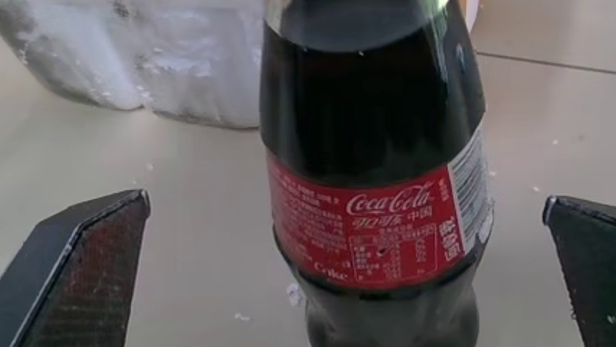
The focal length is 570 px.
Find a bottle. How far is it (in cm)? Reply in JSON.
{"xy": [376, 167], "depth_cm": 11.6}
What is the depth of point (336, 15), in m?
0.107
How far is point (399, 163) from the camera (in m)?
0.115
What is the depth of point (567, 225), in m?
0.094
